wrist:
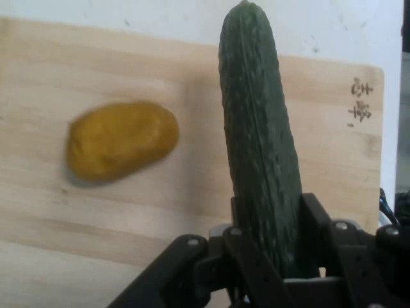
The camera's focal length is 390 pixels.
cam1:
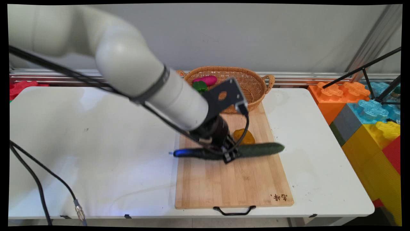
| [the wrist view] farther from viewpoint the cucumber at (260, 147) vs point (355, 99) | point (355, 99) |
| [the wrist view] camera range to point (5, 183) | 0.33 meters |
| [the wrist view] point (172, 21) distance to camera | 0.39 meters |
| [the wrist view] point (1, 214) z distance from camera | 0.32 meters |
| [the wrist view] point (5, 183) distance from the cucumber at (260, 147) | 0.25 meters |
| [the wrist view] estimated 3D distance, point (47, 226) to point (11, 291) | 0.06 meters |
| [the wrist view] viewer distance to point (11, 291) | 0.31 meters |
